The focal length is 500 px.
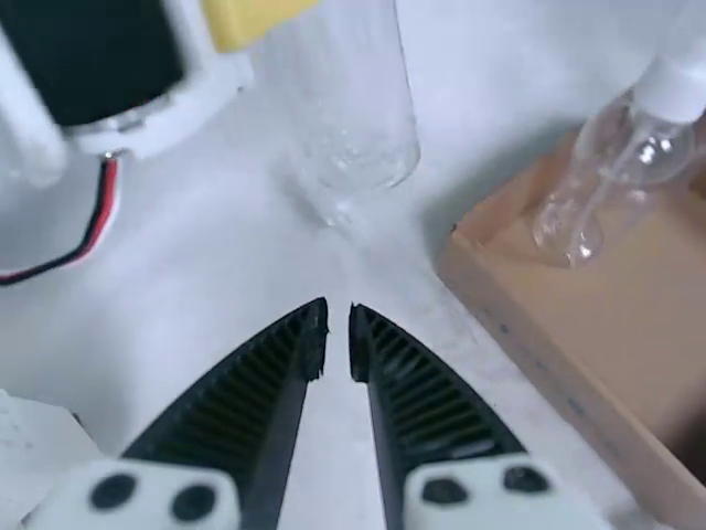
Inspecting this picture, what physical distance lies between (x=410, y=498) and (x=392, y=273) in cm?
21.1

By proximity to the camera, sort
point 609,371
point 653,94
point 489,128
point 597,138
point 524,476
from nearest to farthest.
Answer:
point 524,476, point 653,94, point 597,138, point 609,371, point 489,128

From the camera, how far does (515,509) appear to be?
0.073 meters

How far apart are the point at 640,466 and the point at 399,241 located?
160 millimetres

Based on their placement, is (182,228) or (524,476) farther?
(182,228)

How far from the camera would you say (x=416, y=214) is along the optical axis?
11.84 inches

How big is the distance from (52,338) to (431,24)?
0.321 metres

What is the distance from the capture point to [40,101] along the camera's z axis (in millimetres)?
81

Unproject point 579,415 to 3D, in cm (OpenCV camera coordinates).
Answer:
(9.6, 6.7, 22.4)

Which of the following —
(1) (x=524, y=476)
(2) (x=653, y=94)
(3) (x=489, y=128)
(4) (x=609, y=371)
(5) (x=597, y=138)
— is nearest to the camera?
(1) (x=524, y=476)

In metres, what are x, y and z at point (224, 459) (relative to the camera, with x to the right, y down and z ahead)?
(-0.024, 0.033, 0.085)

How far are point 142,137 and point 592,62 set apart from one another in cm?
34.2

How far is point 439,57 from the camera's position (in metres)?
0.352

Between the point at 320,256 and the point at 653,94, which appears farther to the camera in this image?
the point at 320,256

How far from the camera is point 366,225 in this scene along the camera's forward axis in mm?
299

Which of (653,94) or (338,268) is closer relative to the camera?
(653,94)

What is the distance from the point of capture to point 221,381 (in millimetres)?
102

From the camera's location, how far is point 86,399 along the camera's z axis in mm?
256

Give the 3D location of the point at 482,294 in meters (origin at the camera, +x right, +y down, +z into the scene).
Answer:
(0.056, 0.014, 0.238)

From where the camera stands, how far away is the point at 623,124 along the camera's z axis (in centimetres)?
19.2

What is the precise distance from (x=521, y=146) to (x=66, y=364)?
29.3cm

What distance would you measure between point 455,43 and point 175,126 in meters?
0.310

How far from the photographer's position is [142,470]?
77 millimetres
